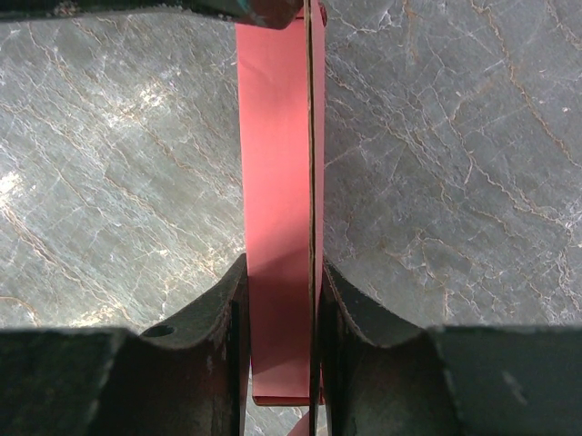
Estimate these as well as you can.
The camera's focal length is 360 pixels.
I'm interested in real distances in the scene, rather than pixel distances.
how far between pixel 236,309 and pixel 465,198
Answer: 0.147 m
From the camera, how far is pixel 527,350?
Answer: 0.033 m
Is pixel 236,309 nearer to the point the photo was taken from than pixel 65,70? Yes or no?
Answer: Yes
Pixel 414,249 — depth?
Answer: 0.194 m
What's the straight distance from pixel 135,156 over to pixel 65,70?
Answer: 0.053 m
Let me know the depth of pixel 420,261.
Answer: 0.195 m
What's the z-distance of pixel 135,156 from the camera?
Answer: 0.184 m
